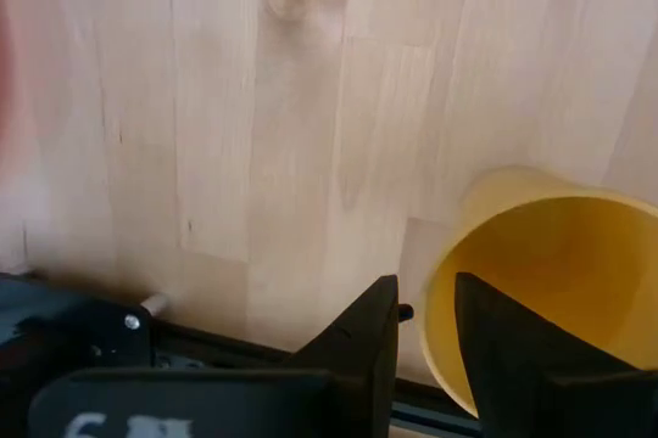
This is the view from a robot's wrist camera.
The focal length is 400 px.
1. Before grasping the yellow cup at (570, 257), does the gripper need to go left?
Nope
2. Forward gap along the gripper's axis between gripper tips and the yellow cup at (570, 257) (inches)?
3.4
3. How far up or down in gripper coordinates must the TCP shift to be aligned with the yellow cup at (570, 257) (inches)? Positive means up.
-1.2
